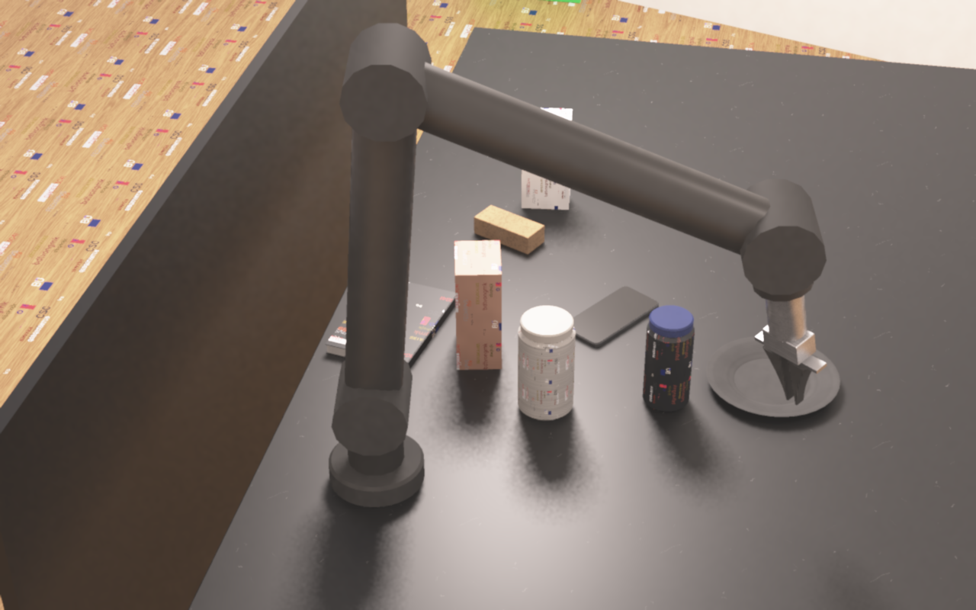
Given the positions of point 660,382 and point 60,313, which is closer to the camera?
point 660,382

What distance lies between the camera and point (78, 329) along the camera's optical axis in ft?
6.239

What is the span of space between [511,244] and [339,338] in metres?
0.373

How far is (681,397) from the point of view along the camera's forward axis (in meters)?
2.251

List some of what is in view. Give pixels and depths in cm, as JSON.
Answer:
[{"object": "phone", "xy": [612, 316], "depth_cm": 244.4}, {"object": "box", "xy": [509, 229], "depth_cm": 260.3}]

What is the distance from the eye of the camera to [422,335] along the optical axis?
2390 millimetres

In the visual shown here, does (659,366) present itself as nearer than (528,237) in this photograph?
Yes

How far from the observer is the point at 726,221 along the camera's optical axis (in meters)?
1.854

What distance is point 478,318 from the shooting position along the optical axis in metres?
2.296

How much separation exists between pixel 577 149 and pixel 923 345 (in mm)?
826

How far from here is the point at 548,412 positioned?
7.337 feet

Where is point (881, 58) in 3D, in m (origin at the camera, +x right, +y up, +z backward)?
(1.157, 0.726, -4.730)

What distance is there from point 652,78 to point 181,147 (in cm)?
167.4

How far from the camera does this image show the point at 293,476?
2.158m

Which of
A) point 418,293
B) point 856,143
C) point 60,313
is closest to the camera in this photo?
point 418,293

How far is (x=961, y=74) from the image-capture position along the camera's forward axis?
3.113 meters

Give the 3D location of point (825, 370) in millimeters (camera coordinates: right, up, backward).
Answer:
(488, -95, -2322)

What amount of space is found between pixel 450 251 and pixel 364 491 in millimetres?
625
